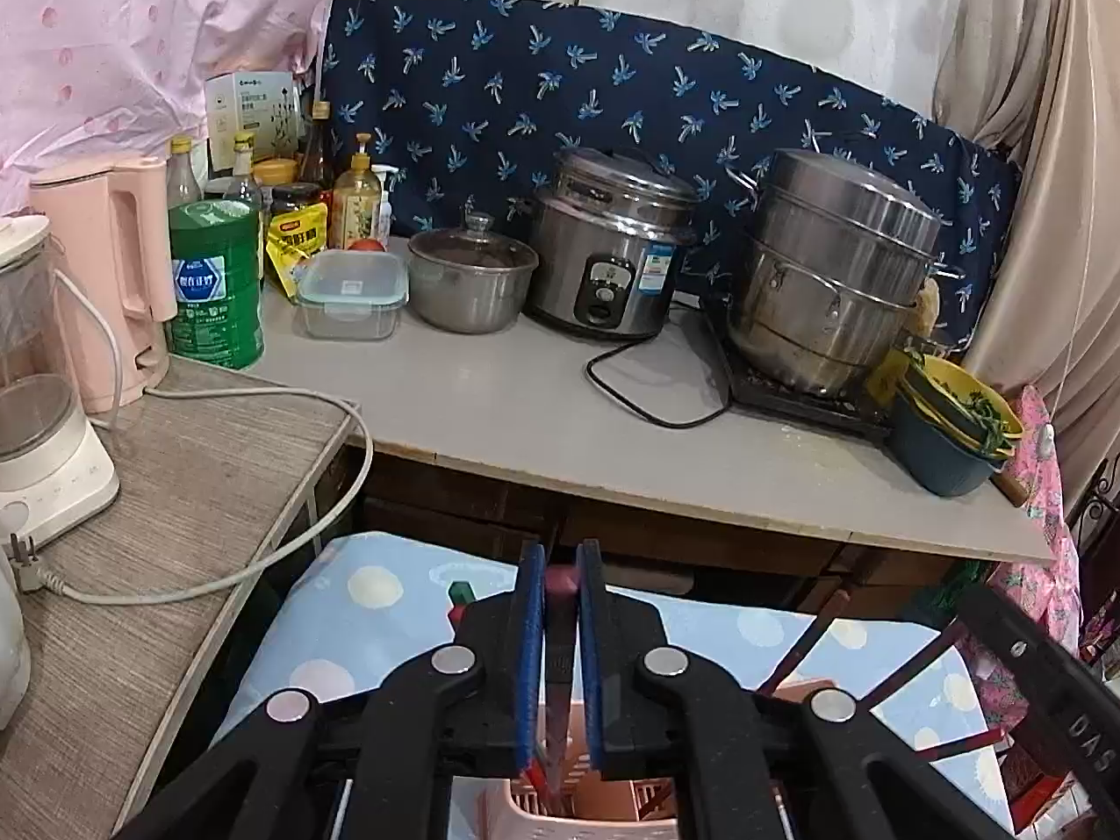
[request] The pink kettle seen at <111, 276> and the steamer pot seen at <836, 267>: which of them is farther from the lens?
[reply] the steamer pot
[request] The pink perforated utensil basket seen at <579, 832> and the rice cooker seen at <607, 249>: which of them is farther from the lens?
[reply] the rice cooker
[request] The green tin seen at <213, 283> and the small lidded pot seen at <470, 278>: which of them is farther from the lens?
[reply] the small lidded pot
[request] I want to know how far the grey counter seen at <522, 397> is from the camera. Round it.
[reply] around 64 cm
